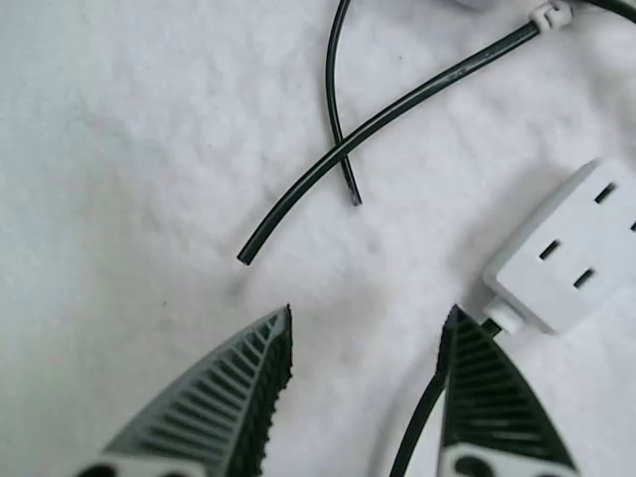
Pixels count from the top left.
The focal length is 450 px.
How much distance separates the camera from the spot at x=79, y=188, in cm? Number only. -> 18.6
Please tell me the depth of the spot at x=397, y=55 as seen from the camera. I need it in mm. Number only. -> 162
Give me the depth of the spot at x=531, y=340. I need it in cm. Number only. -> 14.5
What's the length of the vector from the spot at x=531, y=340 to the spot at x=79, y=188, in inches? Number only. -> 7.1
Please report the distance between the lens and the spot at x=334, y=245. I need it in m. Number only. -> 0.161
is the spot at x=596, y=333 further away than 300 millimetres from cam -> No.
